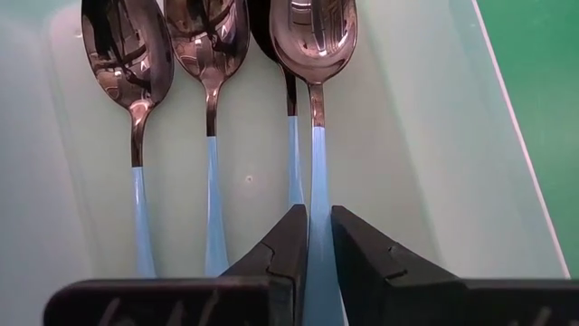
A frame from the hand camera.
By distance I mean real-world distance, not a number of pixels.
The straight-line distance between point (542, 128) and point (379, 129) is 9 centimeters.
Between point (542, 128) and point (251, 266), the object deeper in the scene is point (542, 128).
Point (379, 129) lies at roughly 16 centimeters from the camera.
Along the camera's viewing axis, point (73, 233) is 14 centimeters out.
In camera coordinates, point (393, 129) has a depth of 16 centimeters.
From the viewpoint of this photo, point (416, 171) is 16 centimeters away.
The estimated depth of point (218, 147) from the camera is 15 centimeters.
